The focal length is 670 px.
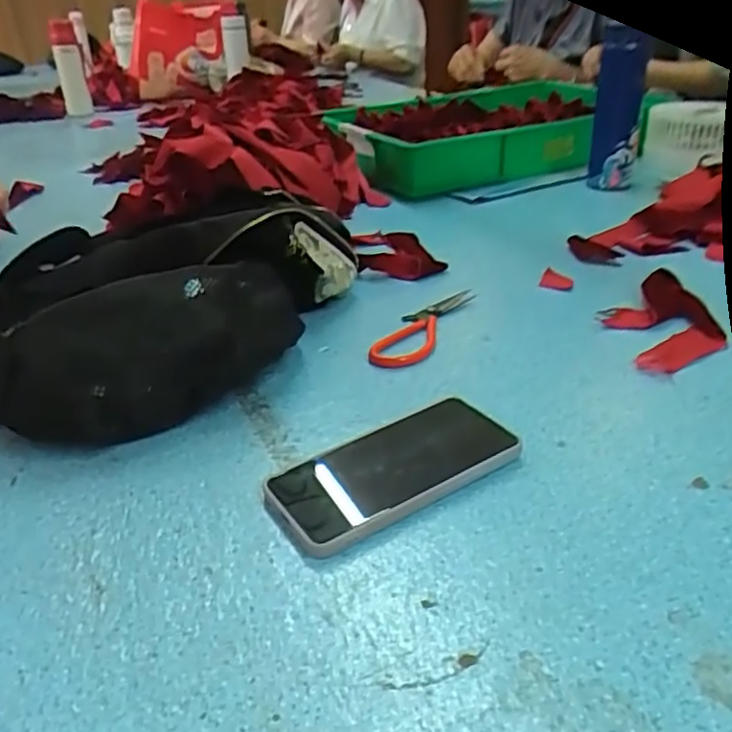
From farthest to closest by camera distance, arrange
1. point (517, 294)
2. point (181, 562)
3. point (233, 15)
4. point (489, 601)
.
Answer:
point (233, 15) > point (517, 294) > point (181, 562) > point (489, 601)

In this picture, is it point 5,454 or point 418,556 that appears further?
point 5,454

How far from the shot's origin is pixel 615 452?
1.491 ft

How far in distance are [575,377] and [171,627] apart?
35.7 cm

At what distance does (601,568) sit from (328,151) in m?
0.668

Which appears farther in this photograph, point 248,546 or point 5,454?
point 5,454

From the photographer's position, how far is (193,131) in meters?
0.802

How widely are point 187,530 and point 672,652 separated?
277 mm

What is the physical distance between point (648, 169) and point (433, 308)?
1.609 feet

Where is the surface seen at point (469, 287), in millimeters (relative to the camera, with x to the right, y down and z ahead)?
(108, -81, 702)

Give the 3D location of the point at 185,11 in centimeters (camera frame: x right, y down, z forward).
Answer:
(-43.3, -85.1, 161.5)

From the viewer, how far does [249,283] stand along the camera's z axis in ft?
1.961

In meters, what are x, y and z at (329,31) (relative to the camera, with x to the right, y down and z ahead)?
(-0.137, -1.247, 2.509)

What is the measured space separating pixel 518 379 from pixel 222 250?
27.3 centimetres

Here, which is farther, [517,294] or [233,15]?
[233,15]

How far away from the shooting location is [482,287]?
695 mm

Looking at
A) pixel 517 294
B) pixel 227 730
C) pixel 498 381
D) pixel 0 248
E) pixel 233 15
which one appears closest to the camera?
pixel 227 730

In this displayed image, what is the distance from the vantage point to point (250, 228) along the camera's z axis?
1.941 ft

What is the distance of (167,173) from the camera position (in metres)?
0.809

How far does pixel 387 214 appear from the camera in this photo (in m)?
0.920

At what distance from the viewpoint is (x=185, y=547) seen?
405mm

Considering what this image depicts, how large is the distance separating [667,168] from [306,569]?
0.824m

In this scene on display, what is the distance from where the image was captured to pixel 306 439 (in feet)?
1.620
